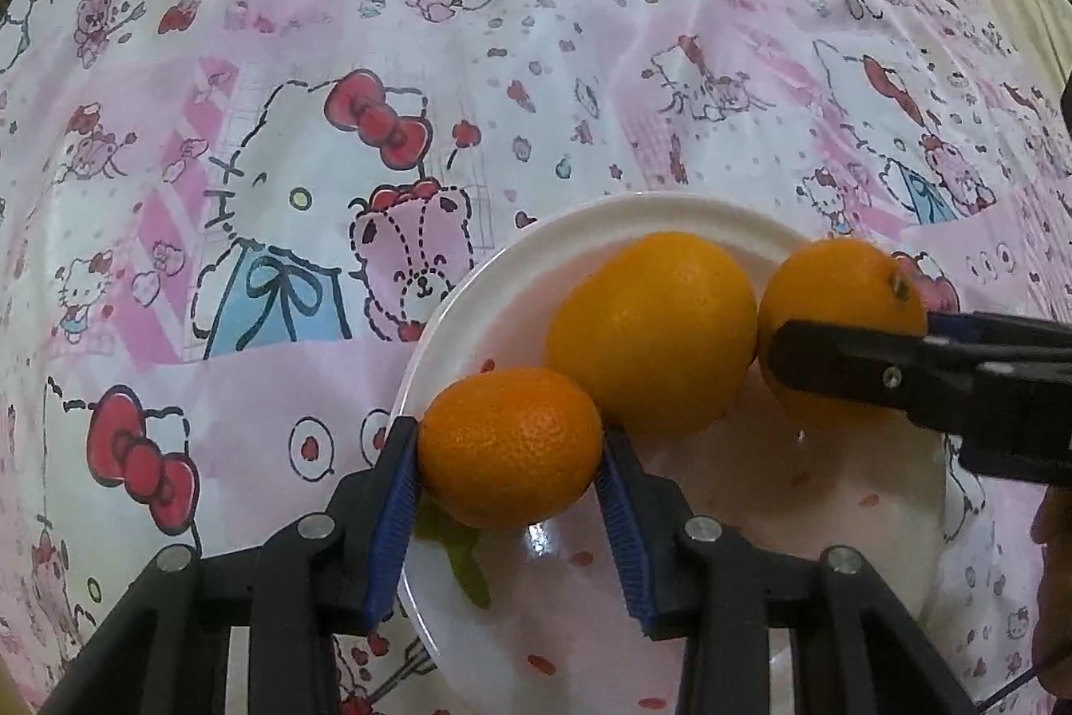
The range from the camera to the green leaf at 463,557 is 12cm.
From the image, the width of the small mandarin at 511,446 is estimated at 4cm.
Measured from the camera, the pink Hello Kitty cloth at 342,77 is 20cm away.
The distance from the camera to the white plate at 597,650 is 12cm.
